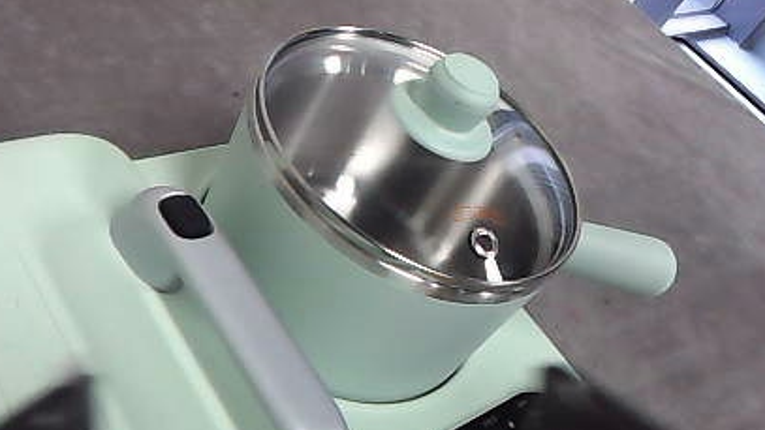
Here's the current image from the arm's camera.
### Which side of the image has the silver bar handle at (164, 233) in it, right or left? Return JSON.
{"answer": "left"}

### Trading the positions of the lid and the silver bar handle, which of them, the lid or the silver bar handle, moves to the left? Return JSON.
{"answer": "the lid"}

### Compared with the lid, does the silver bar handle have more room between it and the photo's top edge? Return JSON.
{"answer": "yes"}

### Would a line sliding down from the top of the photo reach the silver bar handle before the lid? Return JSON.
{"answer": "no"}

